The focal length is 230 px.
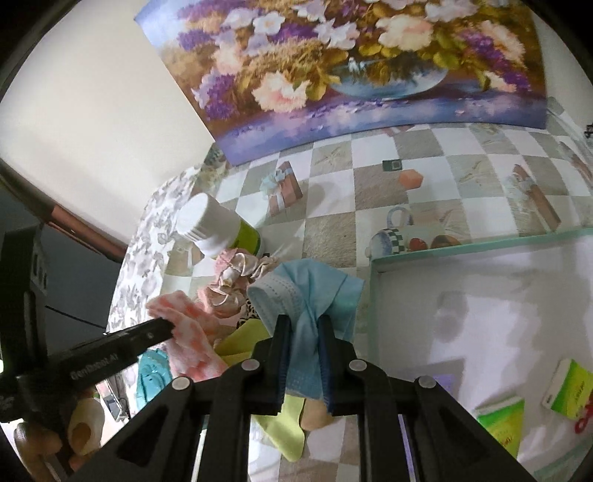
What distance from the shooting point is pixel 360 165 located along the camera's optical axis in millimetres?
267

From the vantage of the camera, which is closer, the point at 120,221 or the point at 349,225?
the point at 349,225

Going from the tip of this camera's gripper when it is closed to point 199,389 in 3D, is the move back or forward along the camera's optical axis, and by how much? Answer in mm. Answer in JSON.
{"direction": "back", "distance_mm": 62}

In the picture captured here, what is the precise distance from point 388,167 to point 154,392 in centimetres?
35.5

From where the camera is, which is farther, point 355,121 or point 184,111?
point 184,111

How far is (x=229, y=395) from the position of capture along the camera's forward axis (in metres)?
0.06

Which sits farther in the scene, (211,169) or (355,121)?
(211,169)

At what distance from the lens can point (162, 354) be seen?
182 mm

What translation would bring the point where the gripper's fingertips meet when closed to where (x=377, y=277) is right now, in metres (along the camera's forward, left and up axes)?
(0.069, -0.069, 0.022)

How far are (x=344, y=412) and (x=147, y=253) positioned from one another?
51.9cm

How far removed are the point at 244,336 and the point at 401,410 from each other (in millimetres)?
166

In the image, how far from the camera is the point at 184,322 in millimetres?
152

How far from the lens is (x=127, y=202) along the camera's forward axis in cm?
70.4

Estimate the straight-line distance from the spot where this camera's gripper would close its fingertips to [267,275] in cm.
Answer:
3.5

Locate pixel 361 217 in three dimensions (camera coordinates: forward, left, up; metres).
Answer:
(0.239, -0.067, 0.048)

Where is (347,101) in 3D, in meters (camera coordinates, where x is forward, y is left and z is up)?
(0.258, -0.066, 0.225)

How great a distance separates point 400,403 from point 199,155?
59.2cm

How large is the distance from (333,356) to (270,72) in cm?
34.5

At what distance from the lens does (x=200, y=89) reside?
26.4cm

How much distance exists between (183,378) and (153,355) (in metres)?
0.17

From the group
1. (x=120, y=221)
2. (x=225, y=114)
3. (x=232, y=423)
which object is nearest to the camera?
(x=232, y=423)

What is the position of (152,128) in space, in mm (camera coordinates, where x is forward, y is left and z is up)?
(404, 367, 328)

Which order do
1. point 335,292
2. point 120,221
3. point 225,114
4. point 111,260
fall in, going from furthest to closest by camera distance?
point 111,260, point 120,221, point 225,114, point 335,292

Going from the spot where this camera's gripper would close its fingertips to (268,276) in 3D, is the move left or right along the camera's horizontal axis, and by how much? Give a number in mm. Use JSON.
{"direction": "left", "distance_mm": 19}

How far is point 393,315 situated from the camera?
184 millimetres

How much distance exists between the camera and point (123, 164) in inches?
20.21

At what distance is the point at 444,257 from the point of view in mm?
170
